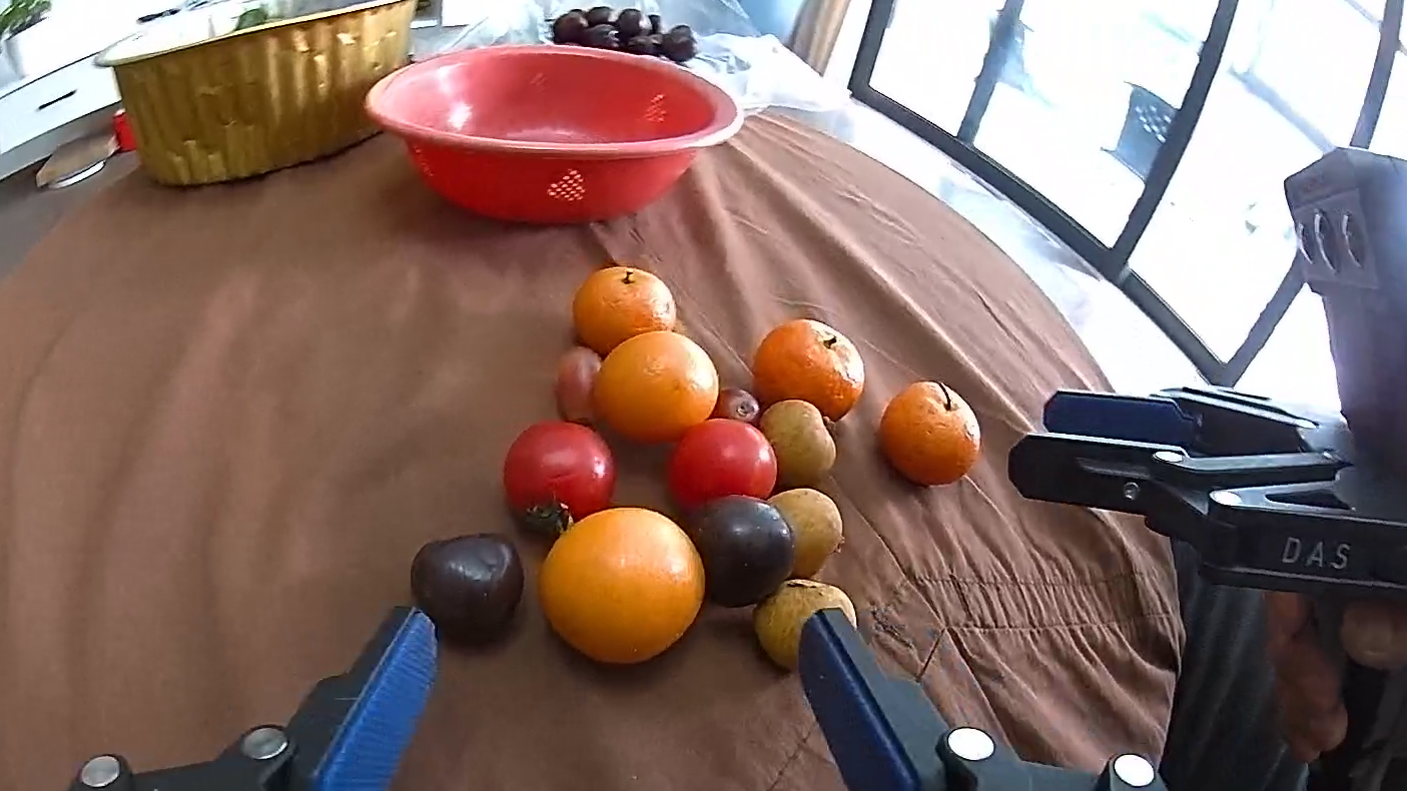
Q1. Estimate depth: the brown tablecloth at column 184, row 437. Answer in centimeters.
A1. 18.1 cm

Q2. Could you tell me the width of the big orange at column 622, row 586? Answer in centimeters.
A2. 4.0 cm

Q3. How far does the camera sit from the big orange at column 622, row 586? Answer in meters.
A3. 0.138 m

